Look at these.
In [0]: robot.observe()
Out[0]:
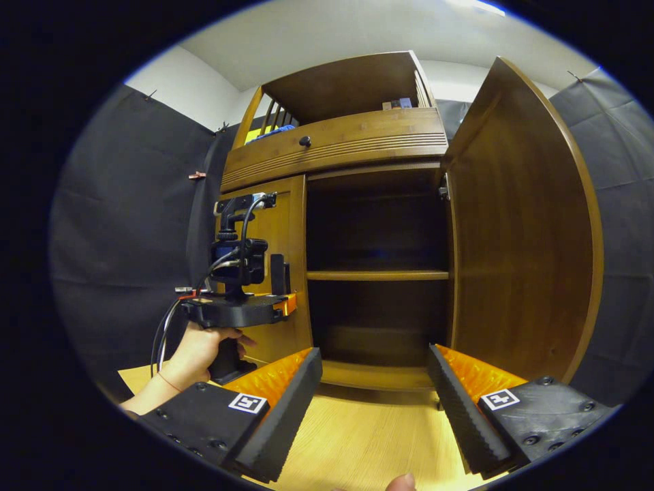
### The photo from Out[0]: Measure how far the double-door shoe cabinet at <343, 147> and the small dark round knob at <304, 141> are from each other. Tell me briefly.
Roughly 84 millimetres.

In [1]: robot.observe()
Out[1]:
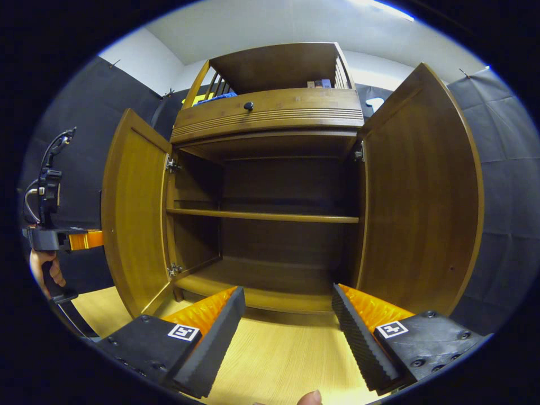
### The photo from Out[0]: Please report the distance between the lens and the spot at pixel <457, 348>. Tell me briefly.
Close to 257 millimetres.

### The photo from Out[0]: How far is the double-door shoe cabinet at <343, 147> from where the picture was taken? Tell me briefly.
Approximately 395 millimetres.

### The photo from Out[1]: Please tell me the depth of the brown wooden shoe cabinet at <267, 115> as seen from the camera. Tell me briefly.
Close to 399 millimetres.

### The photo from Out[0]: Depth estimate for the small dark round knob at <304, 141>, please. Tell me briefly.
408 millimetres.

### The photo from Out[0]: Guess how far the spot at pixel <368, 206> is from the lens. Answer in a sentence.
It's 685 millimetres away.

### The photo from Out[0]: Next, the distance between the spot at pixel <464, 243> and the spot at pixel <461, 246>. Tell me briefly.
Straight line: 14 millimetres.

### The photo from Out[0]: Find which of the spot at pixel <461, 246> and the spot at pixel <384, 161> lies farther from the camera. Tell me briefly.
Farther: the spot at pixel <384, 161>

